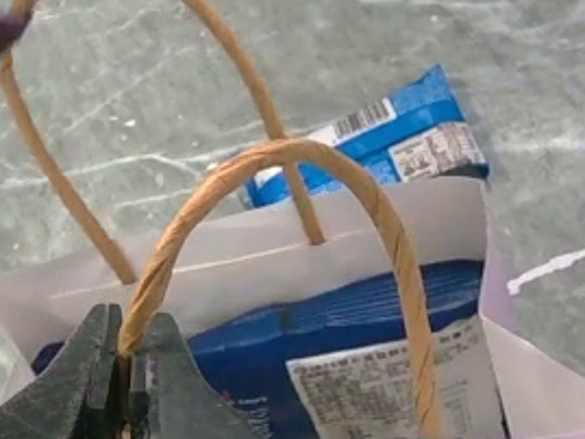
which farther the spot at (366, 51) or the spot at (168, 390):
spot at (366, 51)
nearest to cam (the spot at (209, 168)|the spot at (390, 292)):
spot at (390, 292)
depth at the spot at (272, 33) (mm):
512
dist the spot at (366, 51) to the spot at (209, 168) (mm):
109
